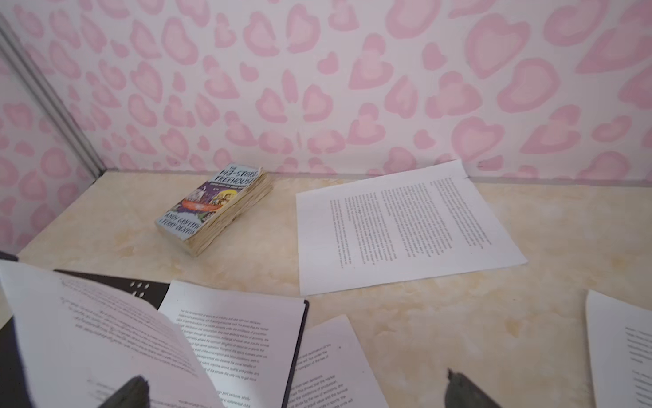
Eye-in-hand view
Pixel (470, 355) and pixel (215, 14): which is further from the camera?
pixel (215, 14)
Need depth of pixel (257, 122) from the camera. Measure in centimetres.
59.0
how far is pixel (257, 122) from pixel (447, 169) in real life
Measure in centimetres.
36.2
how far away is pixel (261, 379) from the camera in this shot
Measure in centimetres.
32.6
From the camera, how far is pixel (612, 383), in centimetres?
30.0
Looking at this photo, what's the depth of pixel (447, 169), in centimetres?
55.0
